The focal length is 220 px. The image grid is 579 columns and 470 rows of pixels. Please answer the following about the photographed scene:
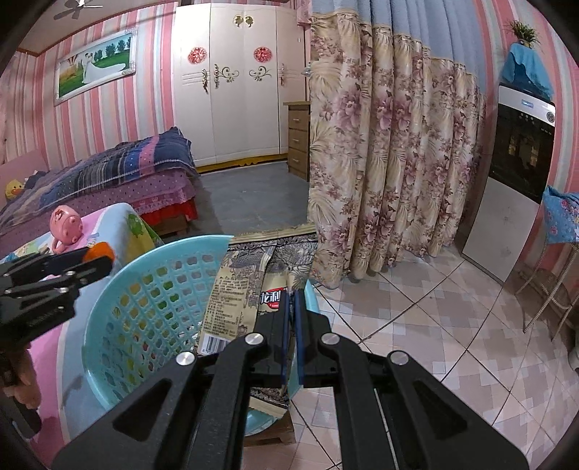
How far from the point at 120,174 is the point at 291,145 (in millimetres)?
1603

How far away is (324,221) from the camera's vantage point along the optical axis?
2.246ft

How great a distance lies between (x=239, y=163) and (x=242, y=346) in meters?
2.65

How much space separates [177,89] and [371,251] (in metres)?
2.38

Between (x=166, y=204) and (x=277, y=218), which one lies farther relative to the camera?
(x=277, y=218)

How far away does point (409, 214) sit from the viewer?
0.77 metres

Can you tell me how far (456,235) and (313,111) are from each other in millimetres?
1235

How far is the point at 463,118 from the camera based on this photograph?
0.59m

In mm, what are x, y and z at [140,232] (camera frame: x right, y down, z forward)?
(-381, -13, 478)

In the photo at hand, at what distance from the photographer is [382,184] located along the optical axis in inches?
25.38

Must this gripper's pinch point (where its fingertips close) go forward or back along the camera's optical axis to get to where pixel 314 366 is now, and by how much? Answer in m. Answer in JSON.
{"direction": "back", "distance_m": 0.061}

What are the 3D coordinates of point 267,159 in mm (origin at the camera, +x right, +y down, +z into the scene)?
(-282, -958, 2621)

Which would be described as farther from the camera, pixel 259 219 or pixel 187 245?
pixel 259 219

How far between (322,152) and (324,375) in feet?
1.98

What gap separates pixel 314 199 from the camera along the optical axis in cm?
67.7

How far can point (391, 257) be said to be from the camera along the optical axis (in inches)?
34.18

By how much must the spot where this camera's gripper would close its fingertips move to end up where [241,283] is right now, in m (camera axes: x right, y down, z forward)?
(-0.036, -0.003, 0.027)

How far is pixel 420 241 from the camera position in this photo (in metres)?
0.89

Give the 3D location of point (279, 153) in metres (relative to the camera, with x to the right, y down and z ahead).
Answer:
(-0.133, -1.053, 2.658)

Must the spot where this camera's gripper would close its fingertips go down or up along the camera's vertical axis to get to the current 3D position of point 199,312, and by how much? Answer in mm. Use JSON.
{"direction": "down", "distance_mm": 82}

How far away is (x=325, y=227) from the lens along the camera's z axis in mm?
694

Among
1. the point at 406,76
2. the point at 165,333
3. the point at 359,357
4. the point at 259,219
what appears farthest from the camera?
the point at 259,219

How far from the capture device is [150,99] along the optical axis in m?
2.04

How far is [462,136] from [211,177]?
2224 millimetres

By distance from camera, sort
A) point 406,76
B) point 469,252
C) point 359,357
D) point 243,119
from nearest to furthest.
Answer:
point 359,357 → point 406,76 → point 469,252 → point 243,119

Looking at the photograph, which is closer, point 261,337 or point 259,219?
point 261,337

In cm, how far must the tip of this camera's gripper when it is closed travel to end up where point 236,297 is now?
4.7
